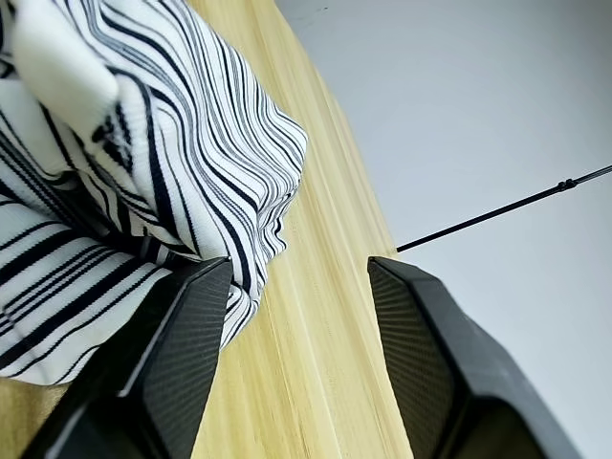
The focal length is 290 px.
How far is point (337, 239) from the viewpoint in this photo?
393 mm

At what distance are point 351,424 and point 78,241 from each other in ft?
0.782

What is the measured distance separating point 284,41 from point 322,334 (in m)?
0.558

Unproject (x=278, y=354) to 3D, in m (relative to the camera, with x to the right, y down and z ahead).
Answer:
(-0.018, 0.073, 0.196)

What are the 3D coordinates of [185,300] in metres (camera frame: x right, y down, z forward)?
(-0.028, 0.013, 0.066)

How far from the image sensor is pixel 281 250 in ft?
0.823

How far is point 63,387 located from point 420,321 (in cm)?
10.5

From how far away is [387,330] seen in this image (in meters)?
0.085

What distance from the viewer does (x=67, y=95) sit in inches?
2.95

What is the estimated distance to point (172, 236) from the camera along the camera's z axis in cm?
9.4

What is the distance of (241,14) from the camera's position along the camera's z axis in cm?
40.4

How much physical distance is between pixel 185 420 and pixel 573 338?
1.245 m

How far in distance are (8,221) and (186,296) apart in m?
0.063

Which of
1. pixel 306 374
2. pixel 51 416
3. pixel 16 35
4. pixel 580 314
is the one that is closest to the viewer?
pixel 51 416

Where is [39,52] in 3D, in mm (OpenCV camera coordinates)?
(-65, -48, 69)

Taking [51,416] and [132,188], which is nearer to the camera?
[51,416]

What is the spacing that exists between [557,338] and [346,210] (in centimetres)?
92.6

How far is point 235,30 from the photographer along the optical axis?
368mm

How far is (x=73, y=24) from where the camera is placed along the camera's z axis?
8.1 cm

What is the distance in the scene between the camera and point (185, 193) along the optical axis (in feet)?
0.303

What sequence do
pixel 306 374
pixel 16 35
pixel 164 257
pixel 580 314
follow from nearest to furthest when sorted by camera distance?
pixel 16 35, pixel 164 257, pixel 306 374, pixel 580 314

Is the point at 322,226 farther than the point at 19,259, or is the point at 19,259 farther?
the point at 322,226

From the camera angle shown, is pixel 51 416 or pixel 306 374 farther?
pixel 306 374
